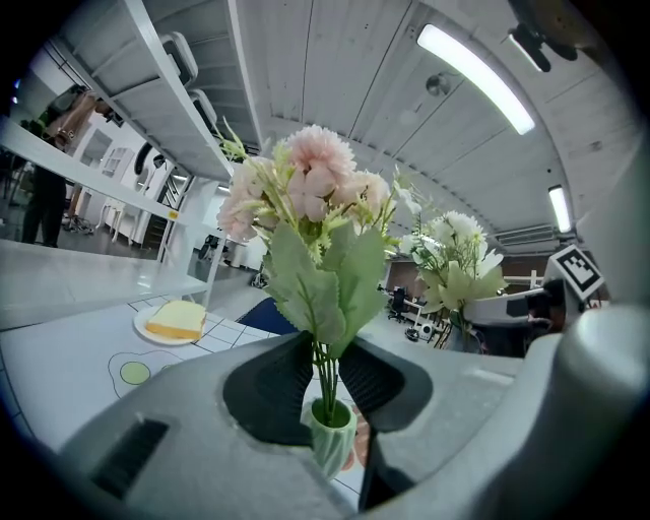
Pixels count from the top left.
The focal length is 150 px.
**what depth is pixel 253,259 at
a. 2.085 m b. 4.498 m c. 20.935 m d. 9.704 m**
b

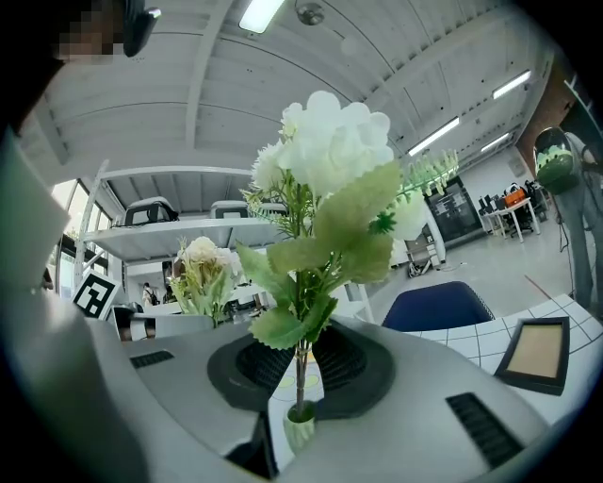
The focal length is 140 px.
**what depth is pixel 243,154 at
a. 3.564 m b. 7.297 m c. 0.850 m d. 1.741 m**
d

